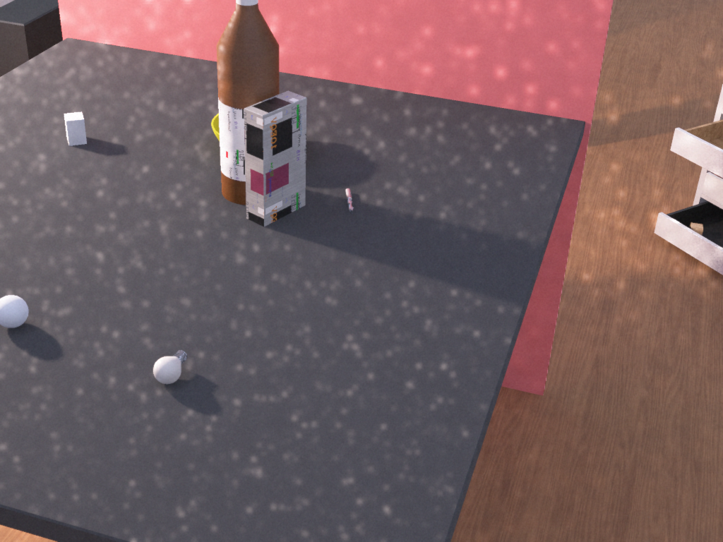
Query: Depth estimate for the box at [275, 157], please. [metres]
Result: 1.43 m.
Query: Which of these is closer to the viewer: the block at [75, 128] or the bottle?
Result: The bottle.
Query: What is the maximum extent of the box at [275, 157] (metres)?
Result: 0.18 m.
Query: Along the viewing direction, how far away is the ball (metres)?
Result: 1.21 m.
